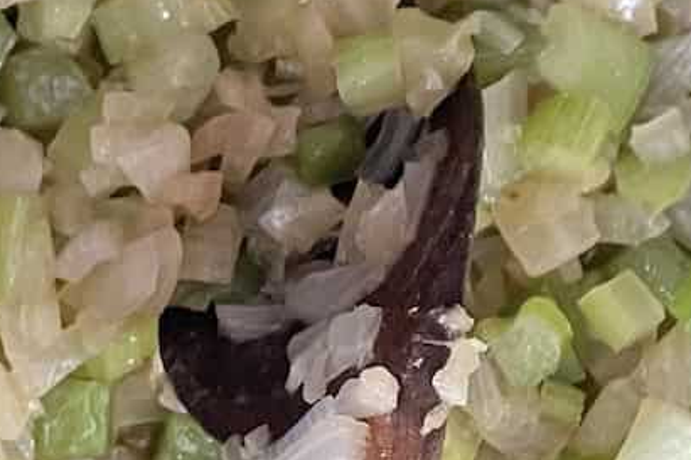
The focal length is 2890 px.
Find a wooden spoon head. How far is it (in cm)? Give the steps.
Location: (400, 300)
Endpoints: (204, 425), (477, 206)
Span in pixels = sqrt((477 - 204)^2 + (425 - 206)^2) = 350 px
True span ≈ 3.8 cm
Distance = focal length * true span / span in pixels = 2890 * 3.8 / 350 = 31.4 cm
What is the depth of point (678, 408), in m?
0.328
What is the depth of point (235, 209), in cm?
32.9
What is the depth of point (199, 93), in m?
0.327
